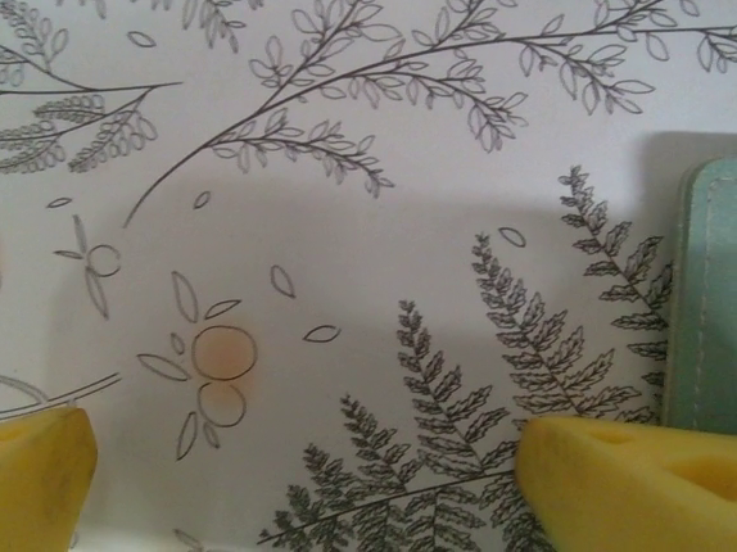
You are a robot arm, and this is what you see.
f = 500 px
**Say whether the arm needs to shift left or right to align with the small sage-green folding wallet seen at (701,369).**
right

